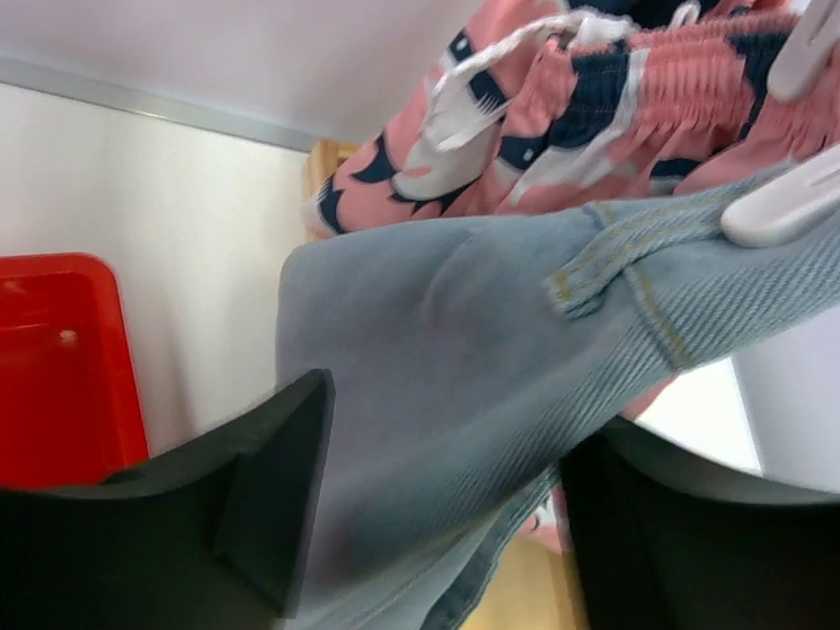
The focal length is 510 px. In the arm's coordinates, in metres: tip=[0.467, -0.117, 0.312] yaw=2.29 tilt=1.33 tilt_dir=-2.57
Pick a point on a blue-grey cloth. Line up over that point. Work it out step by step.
Blue-grey cloth: pixel (461, 356)
Spot straight below the gripper: (429, 381)
Offset right in the picture ≈ -0.002 m
Offset up in the picture ≈ 0.002 m
Picture right, in the arm's axes = (cos(yaw), sin(yaw)) = (cos(2.29), sin(2.29)) = (-0.659, 0.752)
Picture up, in the arm's axes = (-sin(yaw), cos(yaw)) = (-0.752, -0.659)
Move = offset right × picture right + offset up × picture up = -0.002 × (-0.659, 0.752) + 0.002 × (-0.752, -0.659) = (0.000, -0.003) m
New position = tip + move = (0.467, -0.117) + (0.000, -0.003) = (0.467, -0.120) m
Length of the move = √(0.000² + (-0.003)²) = 0.003 m
Lined up before the move (within 0.02 m)? 0.003 < 0.02, so yes
